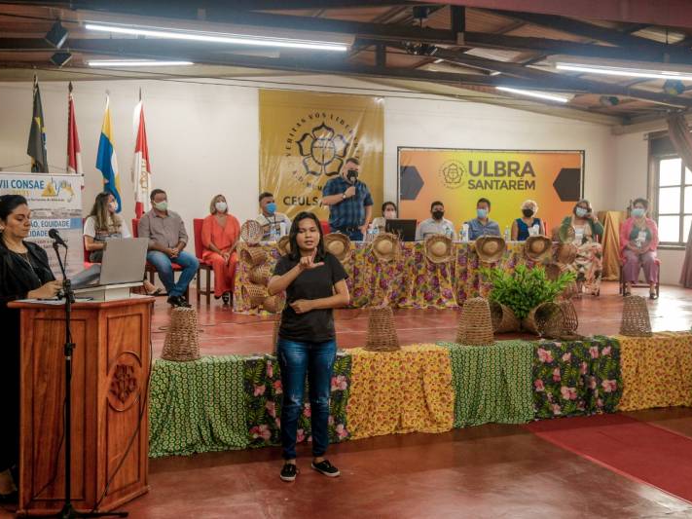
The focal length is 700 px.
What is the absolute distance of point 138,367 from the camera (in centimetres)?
313

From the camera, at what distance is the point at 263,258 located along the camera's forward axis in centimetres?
693

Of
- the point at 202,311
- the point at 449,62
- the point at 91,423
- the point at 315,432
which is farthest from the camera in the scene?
the point at 449,62

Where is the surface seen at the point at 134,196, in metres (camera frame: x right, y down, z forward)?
(-3.02, -0.91, 10.09)

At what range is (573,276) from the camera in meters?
5.32

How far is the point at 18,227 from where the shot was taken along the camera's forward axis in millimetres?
3017

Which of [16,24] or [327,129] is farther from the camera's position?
[327,129]

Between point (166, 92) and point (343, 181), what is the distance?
13.5ft

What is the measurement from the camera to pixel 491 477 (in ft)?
11.4

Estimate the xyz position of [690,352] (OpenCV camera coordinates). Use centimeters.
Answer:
(245, 66, 494)

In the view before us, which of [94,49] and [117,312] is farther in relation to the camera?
[94,49]

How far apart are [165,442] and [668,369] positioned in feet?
11.3

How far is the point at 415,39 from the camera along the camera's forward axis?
24.8ft

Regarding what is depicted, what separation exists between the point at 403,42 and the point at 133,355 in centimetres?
571

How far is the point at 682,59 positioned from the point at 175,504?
7593 mm

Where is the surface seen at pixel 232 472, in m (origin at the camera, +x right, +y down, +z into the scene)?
(-0.58, 1.08, 3.56)

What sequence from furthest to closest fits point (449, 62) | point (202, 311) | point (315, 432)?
1. point (449, 62)
2. point (202, 311)
3. point (315, 432)

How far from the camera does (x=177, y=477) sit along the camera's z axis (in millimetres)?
3484

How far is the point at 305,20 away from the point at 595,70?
3.29 metres

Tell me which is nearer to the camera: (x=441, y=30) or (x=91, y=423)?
(x=91, y=423)

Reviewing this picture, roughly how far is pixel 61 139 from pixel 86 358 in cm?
794

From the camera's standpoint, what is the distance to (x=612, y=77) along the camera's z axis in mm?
10742

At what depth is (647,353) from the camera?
15.9 feet
